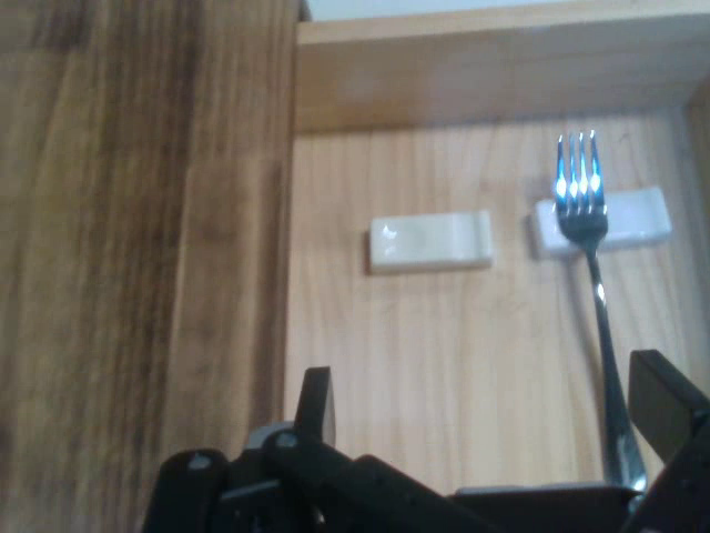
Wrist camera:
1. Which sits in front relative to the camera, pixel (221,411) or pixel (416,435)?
Pixel (221,411).
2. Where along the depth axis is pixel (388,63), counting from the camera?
38.8 centimeters.
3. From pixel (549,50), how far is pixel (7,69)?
29.7 centimeters.
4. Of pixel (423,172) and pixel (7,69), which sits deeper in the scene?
Pixel (423,172).
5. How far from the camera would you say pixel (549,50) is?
38.1 centimeters.
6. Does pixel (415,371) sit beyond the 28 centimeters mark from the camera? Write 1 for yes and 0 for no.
1
